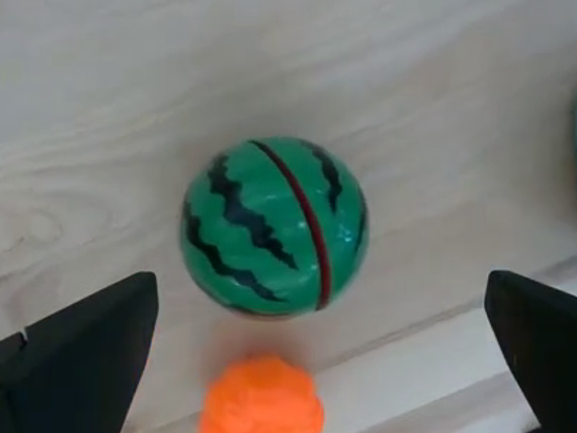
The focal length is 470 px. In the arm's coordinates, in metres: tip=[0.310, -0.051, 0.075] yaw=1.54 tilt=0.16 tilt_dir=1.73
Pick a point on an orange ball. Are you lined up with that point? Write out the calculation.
Orange ball: pixel (262, 416)
Spot straight below the gripper: (306, 256)
Gap right in the picture ≈ -0.011 m
Gap up in the picture ≈ -0.073 m
Picture right, in the arm's axes = (cos(yaw), sin(yaw)) = (cos(1.54), sin(1.54)) = (0.031, 1.000)
Picture up, in the arm's axes = (-sin(yaw), cos(yaw)) = (-1.000, 0.031)
Move = gap right × picture right + gap up × picture up = -0.011 × (0.031, 1.000) + (-0.073) × (-1.000, 0.031) = (0.073, -0.013) m
New position = tip + move = (0.310, -0.051) + (0.073, -0.013) = (0.383, -0.064) m
Length of the move = √(0.073² + (-0.013)²) = 0.074 m
Lined up (within 0.02 m)? 0.074 ≥ 0.02, so no
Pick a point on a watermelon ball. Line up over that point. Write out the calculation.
Watermelon ball: pixel (272, 234)
Spot straight below the gripper: (306, 256)
Gap right in the picture ≈ -0.009 m
Gap up in the picture ≈ 0.007 m
Picture right, in the arm's axes = (cos(yaw), sin(yaw)) = (cos(1.54), sin(1.54)) = (0.031, 1.000)
Picture up, in the arm's axes = (-sin(yaw), cos(yaw)) = (-1.000, 0.031)
Move = gap right × picture right + gap up × picture up = -0.009 × (0.031, 1.000) + 0.007 × (-1.000, 0.031) = (-0.007, -0.009) m
New position = tip + move = (0.310, -0.051) + (-0.007, -0.009) = (0.303, -0.060) m
Length of the move = √((-0.007)² + (-0.009)²) = 0.011 m
Lined up before moving (within 0.02 m)? 0.011 < 0.02, so yes
